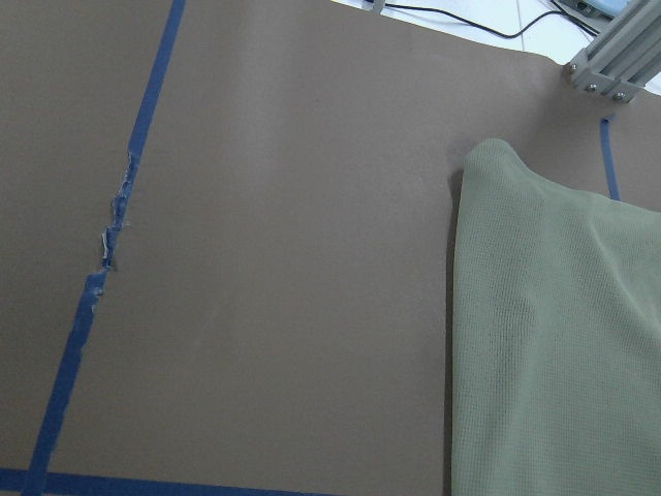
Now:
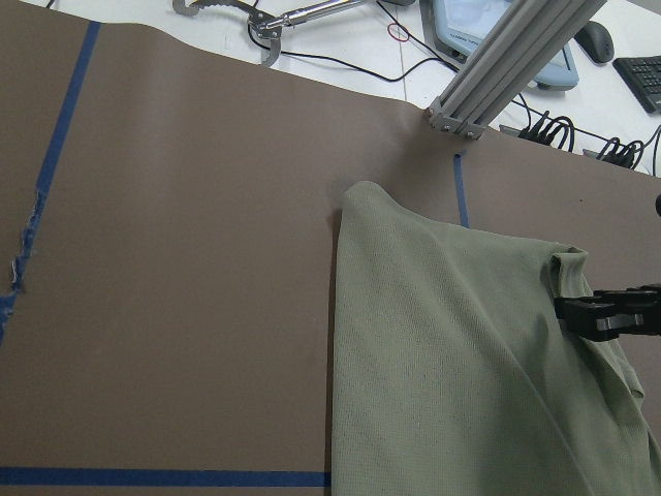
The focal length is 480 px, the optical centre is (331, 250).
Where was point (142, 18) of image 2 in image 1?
out of view
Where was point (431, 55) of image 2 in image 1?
[552, 8]
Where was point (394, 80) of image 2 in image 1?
[510, 36]
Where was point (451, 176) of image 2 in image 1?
[598, 145]
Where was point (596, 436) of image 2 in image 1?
out of view
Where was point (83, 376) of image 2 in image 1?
[180, 372]
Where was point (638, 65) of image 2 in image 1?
out of view
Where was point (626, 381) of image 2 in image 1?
out of view
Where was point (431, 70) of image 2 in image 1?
[553, 25]
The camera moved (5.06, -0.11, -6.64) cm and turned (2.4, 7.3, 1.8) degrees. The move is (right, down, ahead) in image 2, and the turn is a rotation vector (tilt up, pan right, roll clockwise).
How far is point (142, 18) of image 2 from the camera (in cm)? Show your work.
Match in image 1: out of view, so can't triangulate
Estimated depth ~ 63.1 cm
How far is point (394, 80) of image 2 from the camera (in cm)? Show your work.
Match in image 1: (510, 36)
Lens distortion: small
With the camera's turn undone = (510, 36) rotated by (-2.4, -7.3, -1.8) degrees = (435, 63)
Parallax in x = 435 - 394 = 41 px
Pixels from centre = 435 - 331 = 104 px
Depth = (focal length * move right - pixels from centre * move ahead) / parallax = (480 * 5.06 - 104 * (-6.64)) / 41 = (2428.8 - (-690.56)) / 41 = 3119.36 / 41 = 76.1 cm
